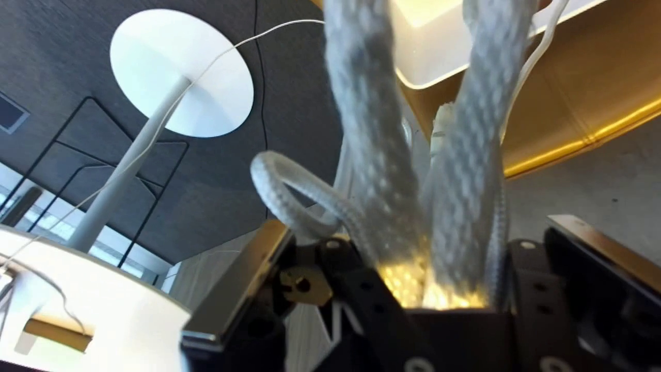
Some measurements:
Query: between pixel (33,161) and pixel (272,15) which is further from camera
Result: Pixel (33,161).
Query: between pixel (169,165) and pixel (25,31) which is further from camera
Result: Pixel (169,165).
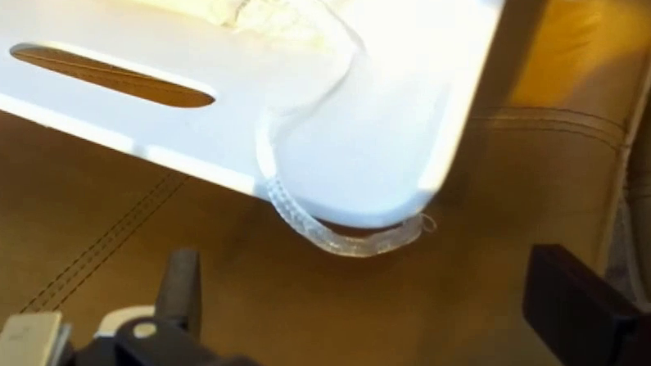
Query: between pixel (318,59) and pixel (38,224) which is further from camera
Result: Pixel (318,59).
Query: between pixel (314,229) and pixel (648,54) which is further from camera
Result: Pixel (648,54).
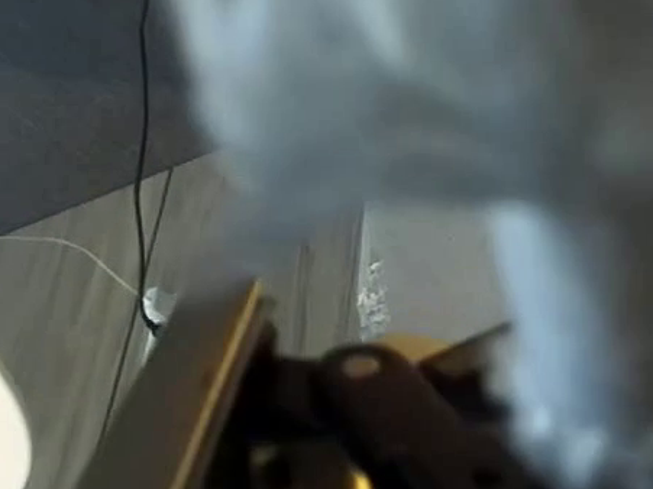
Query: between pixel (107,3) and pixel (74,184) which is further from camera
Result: Pixel (74,184).
